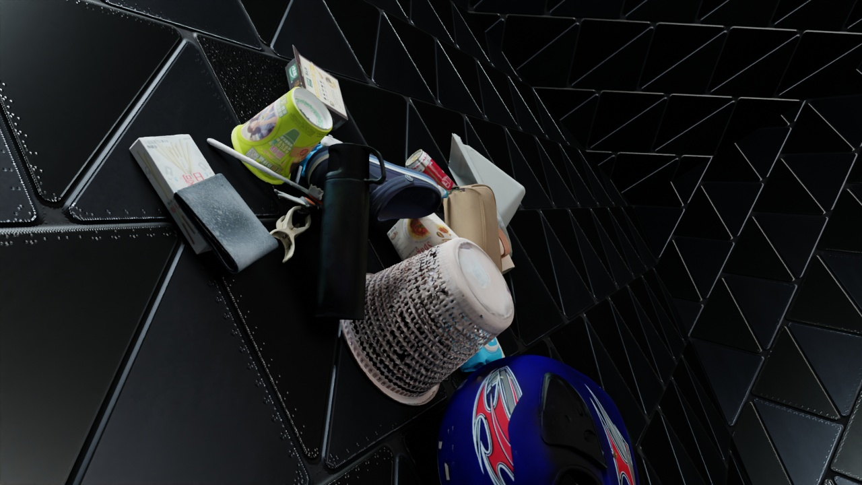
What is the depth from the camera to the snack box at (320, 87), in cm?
115.6
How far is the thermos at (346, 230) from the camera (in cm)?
85.6
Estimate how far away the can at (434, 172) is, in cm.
138.0
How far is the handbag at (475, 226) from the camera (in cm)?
124.2
